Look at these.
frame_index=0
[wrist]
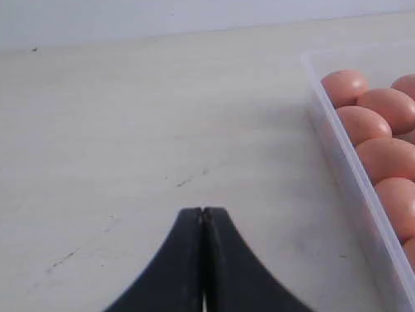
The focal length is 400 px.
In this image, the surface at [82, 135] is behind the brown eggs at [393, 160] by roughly 4 inches.
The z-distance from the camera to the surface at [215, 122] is 15 inches.
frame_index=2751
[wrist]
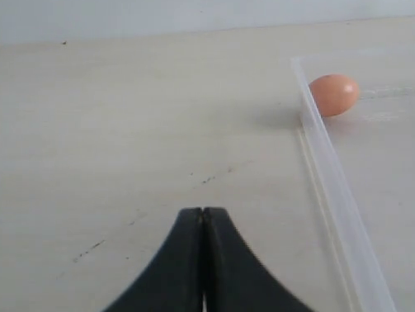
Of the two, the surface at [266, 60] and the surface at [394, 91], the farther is the surface at [266, 60].
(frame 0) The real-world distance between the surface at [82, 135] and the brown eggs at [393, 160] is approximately 11 inches.
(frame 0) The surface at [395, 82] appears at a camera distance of 14 inches.
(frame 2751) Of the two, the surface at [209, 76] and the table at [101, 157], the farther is the surface at [209, 76].
